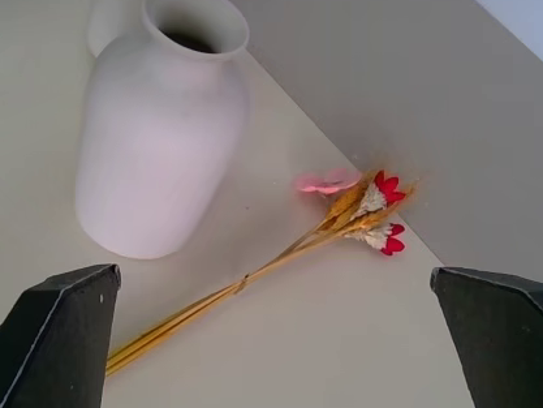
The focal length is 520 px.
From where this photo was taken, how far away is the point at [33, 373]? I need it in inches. 2.4 in from the camera.
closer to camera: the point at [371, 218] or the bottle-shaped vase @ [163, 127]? The bottle-shaped vase @ [163, 127] is closer.
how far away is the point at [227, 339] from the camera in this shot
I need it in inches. About 11.7 in.
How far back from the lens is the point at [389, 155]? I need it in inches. Roughly 18.4 in from the viewpoint.
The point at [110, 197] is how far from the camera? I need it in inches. Close to 10.4 in.
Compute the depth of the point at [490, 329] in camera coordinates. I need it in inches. Roughly 3.4 in from the viewpoint.
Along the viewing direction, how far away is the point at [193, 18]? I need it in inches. About 9.1 in.
